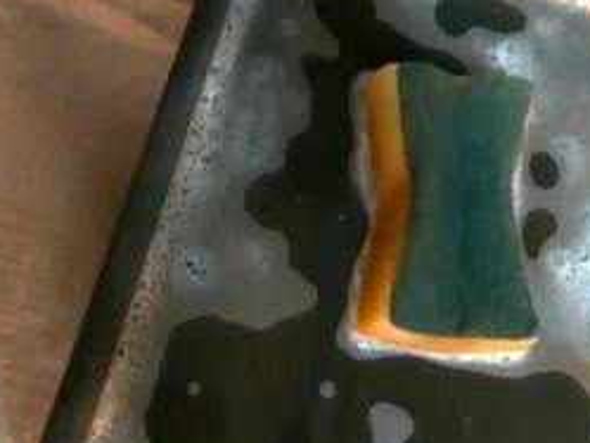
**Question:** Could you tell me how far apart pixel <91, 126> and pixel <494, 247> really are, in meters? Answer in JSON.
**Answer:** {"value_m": 0.139}

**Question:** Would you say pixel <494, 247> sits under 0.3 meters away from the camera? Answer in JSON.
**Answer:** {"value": true}

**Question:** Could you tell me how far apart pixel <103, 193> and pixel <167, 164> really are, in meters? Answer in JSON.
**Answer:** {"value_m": 0.024}

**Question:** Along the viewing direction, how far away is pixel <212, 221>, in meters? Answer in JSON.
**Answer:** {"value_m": 0.255}

